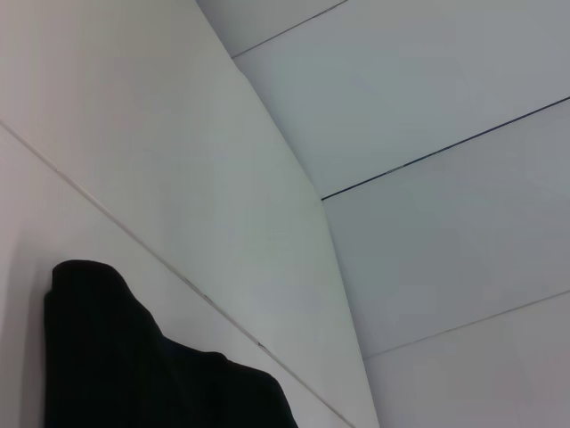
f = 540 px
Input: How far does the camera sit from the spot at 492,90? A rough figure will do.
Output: 109 centimetres
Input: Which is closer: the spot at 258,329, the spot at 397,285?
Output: The spot at 258,329
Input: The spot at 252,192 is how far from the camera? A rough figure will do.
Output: 74 centimetres
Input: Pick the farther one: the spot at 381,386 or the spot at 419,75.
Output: The spot at 419,75
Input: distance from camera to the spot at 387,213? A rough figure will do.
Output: 112 centimetres
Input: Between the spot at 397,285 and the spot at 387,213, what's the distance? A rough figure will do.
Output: 17 centimetres
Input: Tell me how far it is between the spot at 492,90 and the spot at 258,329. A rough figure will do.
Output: 78 centimetres
